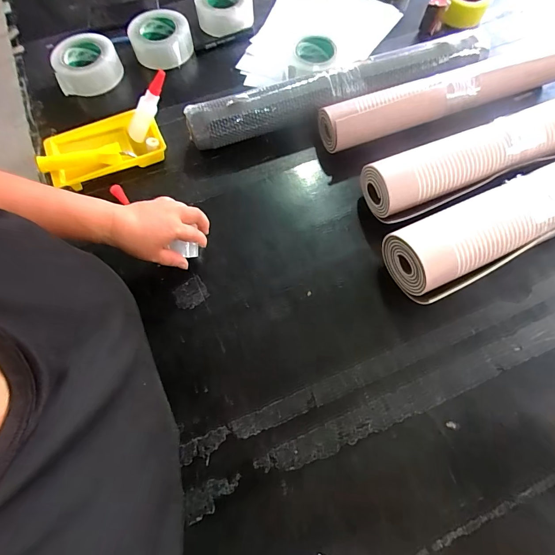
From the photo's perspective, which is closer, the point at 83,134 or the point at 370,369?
the point at 370,369

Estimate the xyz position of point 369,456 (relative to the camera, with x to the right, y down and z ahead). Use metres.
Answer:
(0.122, 0.237, 0.462)

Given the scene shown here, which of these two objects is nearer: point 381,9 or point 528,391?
point 528,391

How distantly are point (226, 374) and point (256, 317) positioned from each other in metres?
0.096

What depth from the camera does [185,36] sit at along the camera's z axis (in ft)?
2.563

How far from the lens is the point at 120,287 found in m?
0.353

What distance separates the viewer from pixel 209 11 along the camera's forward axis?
0.808m

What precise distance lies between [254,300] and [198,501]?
281mm

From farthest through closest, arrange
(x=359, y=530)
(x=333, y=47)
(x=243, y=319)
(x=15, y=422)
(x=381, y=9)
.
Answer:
1. (x=381, y=9)
2. (x=333, y=47)
3. (x=243, y=319)
4. (x=359, y=530)
5. (x=15, y=422)

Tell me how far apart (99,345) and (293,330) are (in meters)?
0.307

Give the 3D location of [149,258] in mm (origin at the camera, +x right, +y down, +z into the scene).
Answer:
(-183, -27, 496)

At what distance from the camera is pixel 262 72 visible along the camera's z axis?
30.78 inches

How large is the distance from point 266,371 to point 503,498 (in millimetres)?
340

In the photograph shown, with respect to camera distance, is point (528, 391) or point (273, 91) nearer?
point (528, 391)

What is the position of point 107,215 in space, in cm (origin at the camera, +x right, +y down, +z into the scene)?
(-22.6, -8.2, 46.2)

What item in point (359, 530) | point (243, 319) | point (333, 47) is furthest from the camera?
point (333, 47)

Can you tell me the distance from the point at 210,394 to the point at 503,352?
1.437ft

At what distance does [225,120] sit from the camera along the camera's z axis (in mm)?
621

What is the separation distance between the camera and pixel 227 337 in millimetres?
533

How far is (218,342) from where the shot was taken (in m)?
0.531

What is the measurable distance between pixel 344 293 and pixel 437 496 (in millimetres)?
290

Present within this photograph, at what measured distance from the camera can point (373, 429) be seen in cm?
48.0

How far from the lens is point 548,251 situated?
57.7 cm
